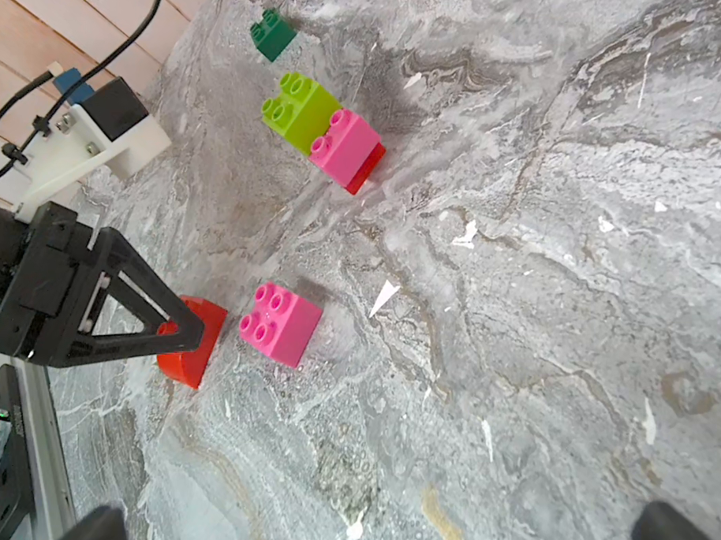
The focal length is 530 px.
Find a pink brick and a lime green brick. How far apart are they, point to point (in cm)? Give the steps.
Pink brick: pixel (280, 325), depth ≈ 27.3 cm
Lime green brick: pixel (300, 111), depth ≈ 27.7 cm
Gap across the image ≈ 10.4 cm
Depth gap = 27.7 - 27.3 = 0.4 cm
Distance = √(gap across the image² + depth gap²) = √(10.4² + 0.4²) = 10.4 cm
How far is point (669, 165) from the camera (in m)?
0.199
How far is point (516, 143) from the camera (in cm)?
25.2
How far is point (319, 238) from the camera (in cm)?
31.8
